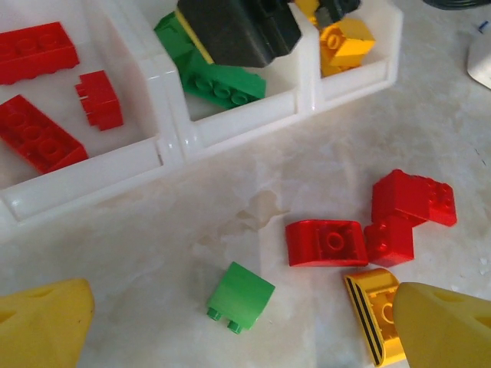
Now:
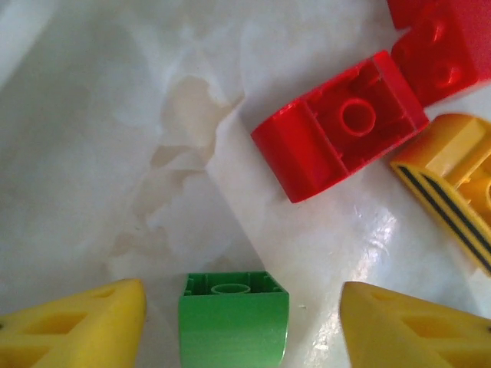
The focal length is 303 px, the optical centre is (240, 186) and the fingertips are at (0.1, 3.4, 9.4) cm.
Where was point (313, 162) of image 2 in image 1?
[307, 248]
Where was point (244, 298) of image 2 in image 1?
[254, 278]
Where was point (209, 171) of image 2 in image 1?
[259, 232]
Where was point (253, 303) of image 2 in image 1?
[255, 283]
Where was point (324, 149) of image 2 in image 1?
[315, 245]
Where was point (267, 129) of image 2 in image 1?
[293, 226]
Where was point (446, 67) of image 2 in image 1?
[381, 241]
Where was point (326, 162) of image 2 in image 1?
[313, 251]
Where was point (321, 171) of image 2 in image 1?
[309, 254]
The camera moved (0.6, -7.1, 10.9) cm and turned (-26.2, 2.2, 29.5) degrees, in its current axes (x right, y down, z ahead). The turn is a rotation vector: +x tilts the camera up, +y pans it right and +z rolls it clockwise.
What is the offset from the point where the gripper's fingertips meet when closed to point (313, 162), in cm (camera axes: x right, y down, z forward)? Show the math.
Match in image 1: (307, 248)
Lens distortion: small
With the camera's turn undone = (307, 248) rotated by (26.2, -2.2, -29.5) degrees = (284, 73)
Parallax in y = 73 − 162 = -89 px
Pixels from centre = 73 − 186 = -113 px
Depth = (focal length × move down − pixels from centre × move ahead) ÷ parallax = (303 × (-7.1) − (-113) × 10.9) ÷ (-89) = (-2151.3 − (-1231.7)) ÷ (-89) = -919.6 ÷ (-89) = 10.3 cm
Right of the camera = (x − centre x) × depth ÷ focal length = (313 − 240) × 10.3 ÷ 303 = 2.5 cm
Down from the camera = (y − centre y) × depth ÷ focal length = (162 − 186) × 10.3 ÷ 303 = -0.8 cm
Offset = (right, down, depth) − fingertips = (2.5, -0.8, 10.3) − (0.1, 3.4, 9.4) = (2.4, -4.2, 0.9) cm
Between the fingers? no
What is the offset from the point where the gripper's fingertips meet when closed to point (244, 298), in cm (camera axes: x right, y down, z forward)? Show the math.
Match in image 1: (254, 278)
Lens distortion: small
With the camera's turn undone = (254, 278) rotated by (26.2, -2.2, -29.5) degrees = (250, 127)
Parallax in y = 127 − 298 = -171 px
Pixels from centre = 127 − 186 = -59 px
Depth = (focal length × move down − pixels from centre × move ahead) ÷ parallax = (303 × (-7.1) − (-59) × 10.9) ÷ (-171) = (-2151.3 − (-643.1)) ÷ (-171) = -1508.2 ÷ (-171) = 8.8 cm
Right of the camera = (x − centre x) × depth ÷ focal length = (244 − 240) × 8.8 ÷ 303 = 0.1 cm
Down from the camera = (y − centre y) × depth ÷ focal length = (298 − 186) × 8.8 ÷ 303 = 3.3 cm
Offset = (right, down, depth) − fingertips = (0.1, 3.3, 8.8) − (0.1, 3.4, 9.4) = (0.0, -0.1, -0.6) cm
Between the fingers? yes
